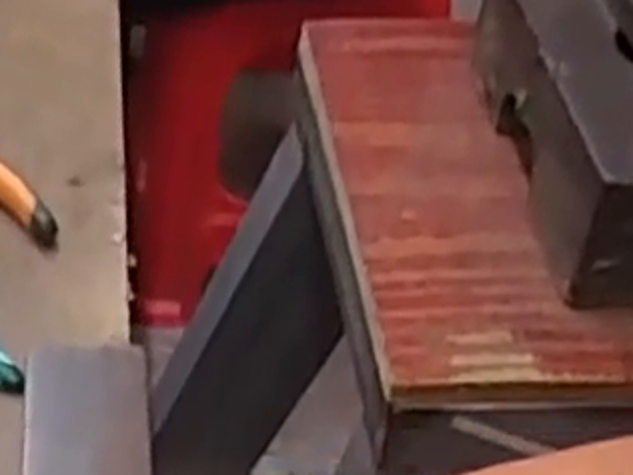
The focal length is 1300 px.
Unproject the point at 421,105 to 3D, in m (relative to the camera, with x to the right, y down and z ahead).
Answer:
(0.059, -0.076, 0.761)

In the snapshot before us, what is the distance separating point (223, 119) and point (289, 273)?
0.907 meters

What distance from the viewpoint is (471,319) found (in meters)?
0.636

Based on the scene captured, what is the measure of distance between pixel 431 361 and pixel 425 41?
272 mm

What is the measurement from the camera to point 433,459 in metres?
0.641

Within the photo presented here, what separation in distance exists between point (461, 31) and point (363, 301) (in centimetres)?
23.8

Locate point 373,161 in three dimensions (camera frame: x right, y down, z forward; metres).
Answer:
(0.030, -0.042, 0.714)

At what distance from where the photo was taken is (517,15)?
2.315 feet

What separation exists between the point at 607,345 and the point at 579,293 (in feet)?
0.095

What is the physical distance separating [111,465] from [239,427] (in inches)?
22.08

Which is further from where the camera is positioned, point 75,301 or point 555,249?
point 555,249

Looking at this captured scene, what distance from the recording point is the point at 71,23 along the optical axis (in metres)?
0.739

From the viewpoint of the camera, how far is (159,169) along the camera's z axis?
1829 mm

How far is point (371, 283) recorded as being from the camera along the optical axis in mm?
647

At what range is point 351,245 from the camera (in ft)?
2.210

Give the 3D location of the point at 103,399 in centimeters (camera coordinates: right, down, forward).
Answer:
(-8.6, 6.5, 52.0)

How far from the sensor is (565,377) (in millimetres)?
621

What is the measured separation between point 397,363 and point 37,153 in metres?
0.197

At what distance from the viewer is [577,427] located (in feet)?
2.084
